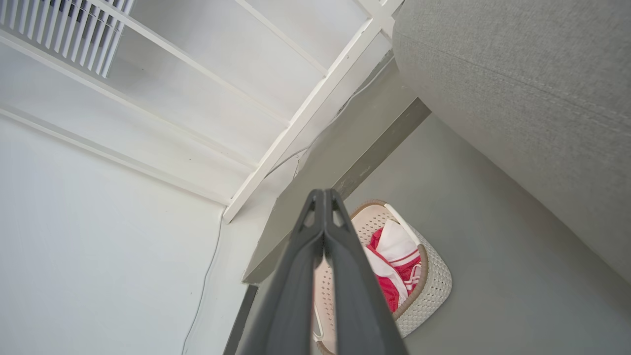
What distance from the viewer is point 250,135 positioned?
3.358ft

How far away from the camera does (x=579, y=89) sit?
148 mm

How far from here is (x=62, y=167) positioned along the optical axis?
27.79 inches

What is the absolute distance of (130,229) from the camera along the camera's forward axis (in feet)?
2.548

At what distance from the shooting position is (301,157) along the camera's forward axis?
1.064m

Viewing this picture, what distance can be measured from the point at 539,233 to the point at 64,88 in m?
1.248

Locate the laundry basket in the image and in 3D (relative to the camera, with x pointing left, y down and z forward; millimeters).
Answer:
(434, 286), at (-184, 170, 370)

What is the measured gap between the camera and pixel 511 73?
0.194 metres

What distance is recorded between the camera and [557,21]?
0.162 m

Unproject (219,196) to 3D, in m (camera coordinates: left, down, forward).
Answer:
(0.359, 0.077, 0.897)

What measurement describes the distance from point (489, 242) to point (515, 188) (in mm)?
109

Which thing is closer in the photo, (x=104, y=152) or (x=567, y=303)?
(x=567, y=303)

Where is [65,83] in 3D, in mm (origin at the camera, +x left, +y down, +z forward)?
(780, -292, 710)

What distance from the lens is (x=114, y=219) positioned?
0.755 meters

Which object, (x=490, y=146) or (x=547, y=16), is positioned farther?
(x=490, y=146)

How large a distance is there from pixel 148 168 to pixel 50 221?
30.4cm

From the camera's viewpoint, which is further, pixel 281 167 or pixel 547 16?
pixel 281 167

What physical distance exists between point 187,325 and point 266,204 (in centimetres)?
52.6
